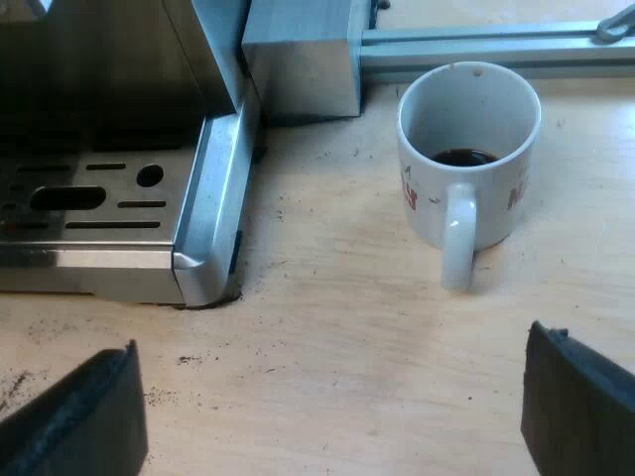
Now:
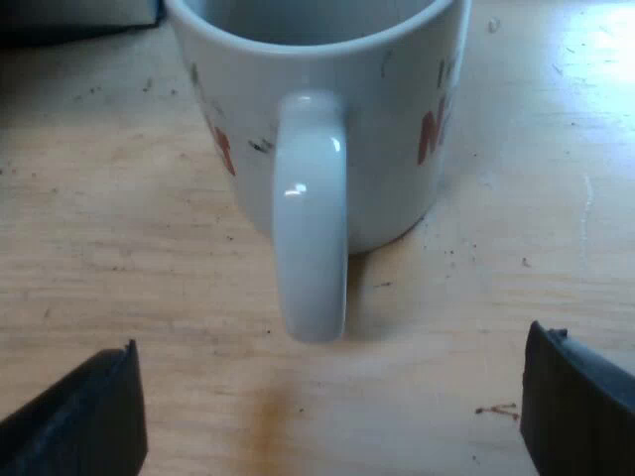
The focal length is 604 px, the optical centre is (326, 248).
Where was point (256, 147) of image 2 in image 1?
[432, 201]
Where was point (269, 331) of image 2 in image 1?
[425, 287]
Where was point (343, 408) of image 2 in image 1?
[463, 325]
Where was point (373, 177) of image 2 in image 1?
[485, 215]
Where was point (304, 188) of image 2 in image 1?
[457, 223]
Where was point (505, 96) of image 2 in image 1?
[562, 167]
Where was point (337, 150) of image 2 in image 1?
[472, 207]
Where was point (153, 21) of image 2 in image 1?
[358, 114]
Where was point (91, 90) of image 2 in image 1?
[325, 154]
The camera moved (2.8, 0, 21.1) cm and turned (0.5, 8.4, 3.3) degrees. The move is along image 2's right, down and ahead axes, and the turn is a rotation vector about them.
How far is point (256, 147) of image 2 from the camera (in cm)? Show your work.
Match in image 1: (432, 201)
Lens distortion: small
Corrected for the turn = (432, 201) rotated by (-0.5, -8.4, -3.3) degrees = (340, 204)
Parallax in x = 340 - 256 = 84 px
Pixels from centre = 340 - 326 = 14 px
Depth = (focal length * move right - pixels from centre * move ahead) / parallax = (604 * 2.8 - 14 * 21.1) / 84 = (1691.2 - 295.4) / 84 = 1395.8 / 84 = 16.6 cm
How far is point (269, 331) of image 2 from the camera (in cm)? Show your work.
Match in image 1: (425, 287)
Lens distortion: small
Corrected for the turn = (425, 287) rotated by (-0.5, -8.4, -3.3) degrees = (338, 289)
Parallax in x = 338 - 269 = 69 px
Pixels from centre = 338 - 326 = 12 px
Depth = (focal length * move right - pixels from centre * move ahead) / parallax = (604 * 2.8 - 12 * 21.1) / 69 = (1691.2 - 253.2) / 69 = 1438 / 69 = 20.8 cm
